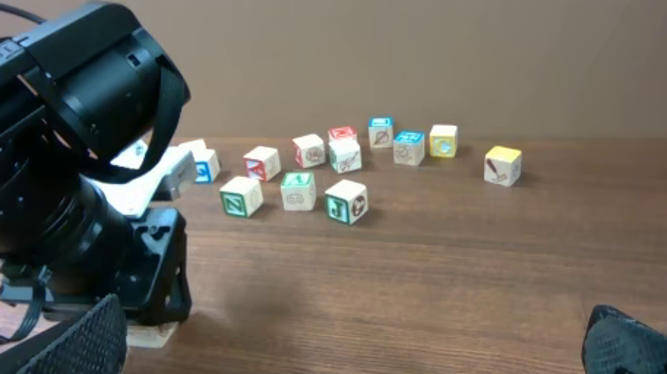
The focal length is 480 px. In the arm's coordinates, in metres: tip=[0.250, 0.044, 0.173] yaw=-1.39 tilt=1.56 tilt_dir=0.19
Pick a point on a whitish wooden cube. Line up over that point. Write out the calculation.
Whitish wooden cube: at (345, 196)
Spot straight below the gripper: below the image
Offset right in the image: about -0.025 m
Offset up in the image: about 0.324 m
Image right, in the arm's axes = (cos(yaw), sin(yaw)) = (cos(-1.39), sin(-1.39)) = (0.180, -0.984)
Image up, in the arm's axes = (-sin(yaw), cos(yaw)) = (0.984, 0.180)
Move = offset right * image right + offset up * image up = -0.025 * (0.180, -0.984) + 0.324 * (0.984, 0.180) = (0.314, 0.083) m
Goal = tip + move = (0.250, 0.044) + (0.314, 0.083) = (0.564, 0.127) m
Length of the move = sqrt(0.314^2 + 0.083^2) = 0.325 m
Already lined up (within 0.02 m)? 0.325 >= 0.02, so no
